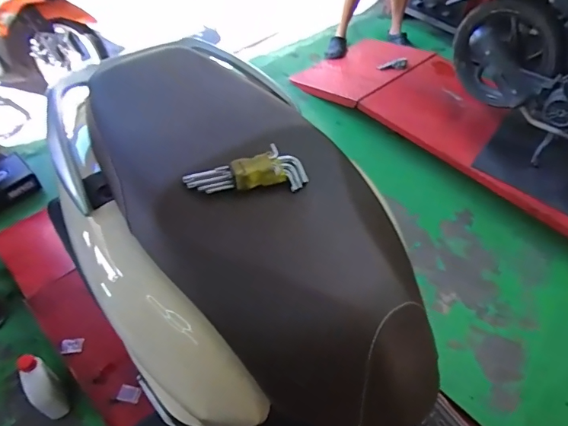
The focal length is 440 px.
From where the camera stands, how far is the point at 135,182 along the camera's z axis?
2.417 feet

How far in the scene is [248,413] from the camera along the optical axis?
62.3cm

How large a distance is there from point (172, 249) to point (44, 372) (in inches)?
31.62

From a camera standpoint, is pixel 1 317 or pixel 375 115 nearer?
pixel 1 317

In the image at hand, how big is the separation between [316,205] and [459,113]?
78.70 inches

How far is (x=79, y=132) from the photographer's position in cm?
87.8

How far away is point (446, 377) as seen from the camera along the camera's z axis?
1.542 metres

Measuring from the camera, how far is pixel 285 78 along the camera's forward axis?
2405 mm

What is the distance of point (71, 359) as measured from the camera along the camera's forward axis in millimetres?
1207

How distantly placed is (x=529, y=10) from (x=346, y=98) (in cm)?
88.9

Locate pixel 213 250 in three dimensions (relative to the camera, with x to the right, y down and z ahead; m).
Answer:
(-0.103, 0.055, 0.642)

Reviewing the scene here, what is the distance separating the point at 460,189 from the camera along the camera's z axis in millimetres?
2191

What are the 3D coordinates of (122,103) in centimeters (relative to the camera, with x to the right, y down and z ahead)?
(-27.2, -18.5, 73.5)

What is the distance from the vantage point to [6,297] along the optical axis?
136.3 centimetres

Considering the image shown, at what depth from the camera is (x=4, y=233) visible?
145.7 cm

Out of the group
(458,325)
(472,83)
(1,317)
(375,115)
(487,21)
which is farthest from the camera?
(375,115)

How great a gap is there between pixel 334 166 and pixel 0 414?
1.226 m

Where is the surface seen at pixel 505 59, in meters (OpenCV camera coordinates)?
(0.893, -0.620, 1.769)

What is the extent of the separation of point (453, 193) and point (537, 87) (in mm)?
610

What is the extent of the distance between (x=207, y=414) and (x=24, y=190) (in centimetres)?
134.2

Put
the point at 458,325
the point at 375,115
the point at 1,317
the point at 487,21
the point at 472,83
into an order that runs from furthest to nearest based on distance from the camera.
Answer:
1. the point at 375,115
2. the point at 472,83
3. the point at 487,21
4. the point at 458,325
5. the point at 1,317

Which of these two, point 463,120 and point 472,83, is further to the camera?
point 463,120

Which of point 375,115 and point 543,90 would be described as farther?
point 375,115
